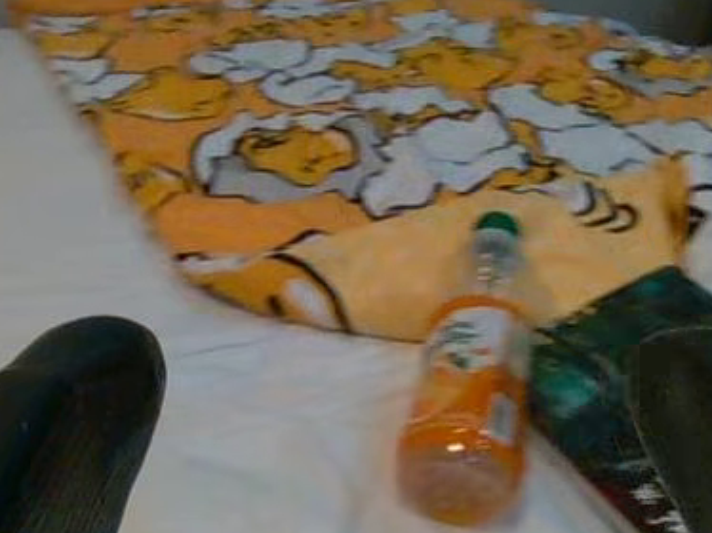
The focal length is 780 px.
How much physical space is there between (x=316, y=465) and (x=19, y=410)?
0.30 metres

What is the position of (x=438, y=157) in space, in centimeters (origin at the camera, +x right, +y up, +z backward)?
(7.2, 9.4, -67.4)

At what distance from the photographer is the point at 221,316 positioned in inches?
18.35

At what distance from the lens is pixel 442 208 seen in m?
0.50

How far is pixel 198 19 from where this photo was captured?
1024 mm

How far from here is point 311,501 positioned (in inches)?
13.55

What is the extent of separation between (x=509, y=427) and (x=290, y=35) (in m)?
0.77

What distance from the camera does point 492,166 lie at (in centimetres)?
64.4

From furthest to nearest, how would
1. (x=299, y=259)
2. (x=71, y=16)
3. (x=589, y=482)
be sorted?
(x=71, y=16), (x=299, y=259), (x=589, y=482)

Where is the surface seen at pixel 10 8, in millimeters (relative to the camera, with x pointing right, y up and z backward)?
(-476, 354, -1058)

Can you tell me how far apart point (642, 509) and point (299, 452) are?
0.510 feet

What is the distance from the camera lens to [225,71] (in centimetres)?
85.1

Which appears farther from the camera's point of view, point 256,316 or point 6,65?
point 6,65

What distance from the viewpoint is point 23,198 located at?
601 millimetres

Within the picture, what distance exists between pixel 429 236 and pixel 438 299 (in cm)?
4.9

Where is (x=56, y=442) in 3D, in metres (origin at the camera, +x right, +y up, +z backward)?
(-0.027, -0.016, -0.069)

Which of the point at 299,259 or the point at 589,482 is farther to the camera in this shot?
the point at 299,259

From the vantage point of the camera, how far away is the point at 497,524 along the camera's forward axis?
1.093ft

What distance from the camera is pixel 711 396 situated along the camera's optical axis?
8.7 cm

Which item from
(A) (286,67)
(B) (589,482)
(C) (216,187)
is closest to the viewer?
(B) (589,482)

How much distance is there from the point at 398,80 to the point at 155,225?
1.294ft

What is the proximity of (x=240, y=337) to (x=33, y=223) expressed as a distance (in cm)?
22.1

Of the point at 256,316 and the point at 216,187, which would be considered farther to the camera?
the point at 216,187
